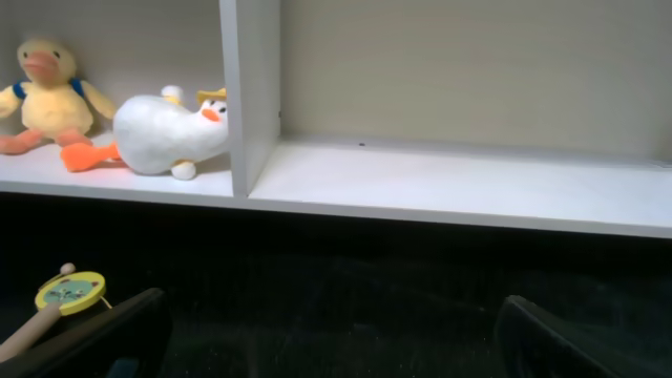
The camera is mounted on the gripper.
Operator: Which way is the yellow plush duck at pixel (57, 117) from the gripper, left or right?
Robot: Left.
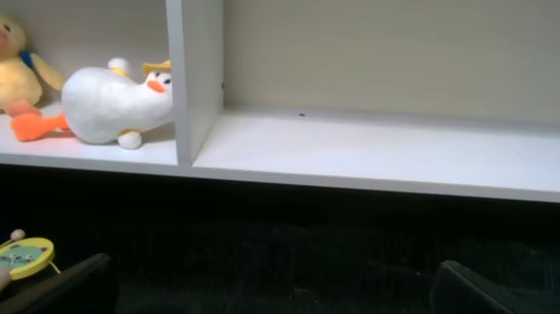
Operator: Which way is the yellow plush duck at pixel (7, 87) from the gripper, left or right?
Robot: Left.
